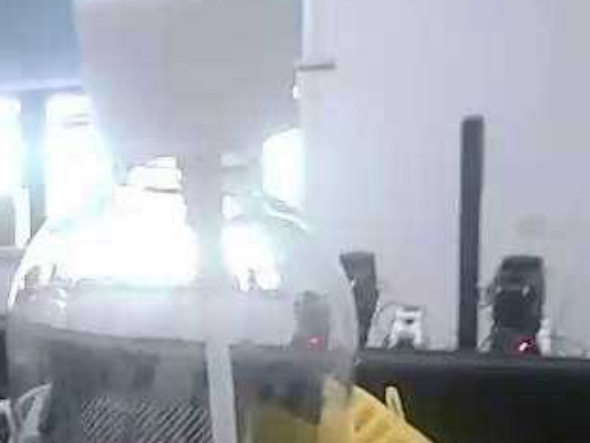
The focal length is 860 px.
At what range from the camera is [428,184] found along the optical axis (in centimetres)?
228.7

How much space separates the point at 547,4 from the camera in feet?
7.425

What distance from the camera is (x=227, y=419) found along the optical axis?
0.094 meters

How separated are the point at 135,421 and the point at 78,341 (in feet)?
0.036

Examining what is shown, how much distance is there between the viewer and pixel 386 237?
2299mm

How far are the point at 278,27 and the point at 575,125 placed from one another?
222.6 centimetres

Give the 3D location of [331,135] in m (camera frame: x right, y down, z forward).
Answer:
(0.098, -0.233, 2.386)

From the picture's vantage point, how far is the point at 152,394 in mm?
92

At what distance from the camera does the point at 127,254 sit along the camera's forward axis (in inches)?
3.73

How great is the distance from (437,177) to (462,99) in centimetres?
20.5

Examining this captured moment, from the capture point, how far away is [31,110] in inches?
102.64

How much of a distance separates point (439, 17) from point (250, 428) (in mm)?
2339

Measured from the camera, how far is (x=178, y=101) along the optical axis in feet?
0.307

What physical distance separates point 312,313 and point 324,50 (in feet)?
7.789

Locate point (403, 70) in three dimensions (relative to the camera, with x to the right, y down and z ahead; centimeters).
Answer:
(28.1, -39.4, 234.8)

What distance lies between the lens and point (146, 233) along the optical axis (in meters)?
0.095

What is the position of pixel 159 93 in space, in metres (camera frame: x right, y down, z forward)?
(-0.015, -0.014, 0.093)
